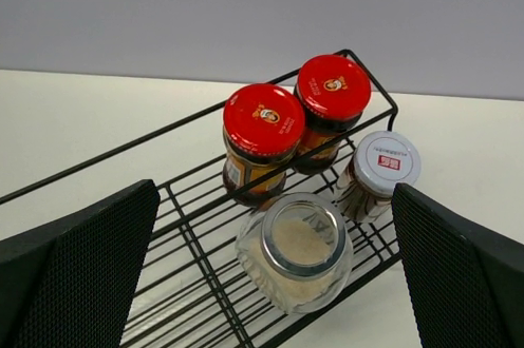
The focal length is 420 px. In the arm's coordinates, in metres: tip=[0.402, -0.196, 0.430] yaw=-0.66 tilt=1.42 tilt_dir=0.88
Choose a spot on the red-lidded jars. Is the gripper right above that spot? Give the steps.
Red-lidded jars: pixel (263, 121)
Going straight down, the gripper lands at: (224, 324)
Error right in the picture ~ 0.009 m
Error up in the picture ~ 0.117 m
Picture right, in the arm's axes = (cos(yaw), sin(yaw)) = (cos(-0.66), sin(-0.66)) = (0.790, -0.613)
Picture up, in the arm's axes = (-sin(yaw), cos(yaw)) = (0.613, 0.790)
Move = error right * picture right + error up * picture up = 0.009 * (0.790, -0.613) + 0.117 * (0.613, 0.790) = (0.079, 0.087) m
Target = tip + move = (0.402, -0.196) + (0.079, 0.087) = (0.481, -0.109) m
Length of the move = sqrt(0.079**2 + 0.087**2) = 0.118 m
Lined up (within 0.02 m)? 0.118 >= 0.02, so no
